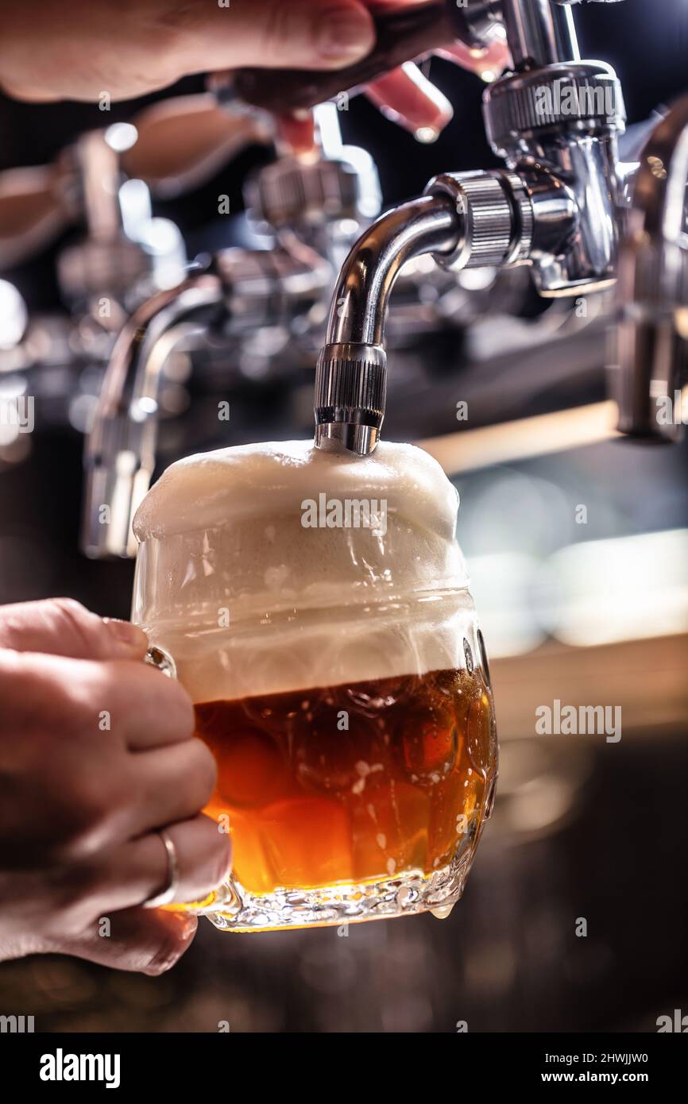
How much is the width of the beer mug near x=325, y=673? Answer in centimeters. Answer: 8.0
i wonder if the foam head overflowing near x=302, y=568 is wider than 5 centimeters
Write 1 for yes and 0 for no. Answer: 1
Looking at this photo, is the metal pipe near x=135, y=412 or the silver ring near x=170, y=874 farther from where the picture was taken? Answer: metal pipe
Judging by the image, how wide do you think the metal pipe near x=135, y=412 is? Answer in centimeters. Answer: 2.2
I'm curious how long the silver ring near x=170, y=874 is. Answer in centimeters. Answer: 2.0
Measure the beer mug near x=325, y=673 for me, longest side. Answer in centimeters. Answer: 13.3
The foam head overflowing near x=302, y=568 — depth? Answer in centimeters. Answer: 49.7
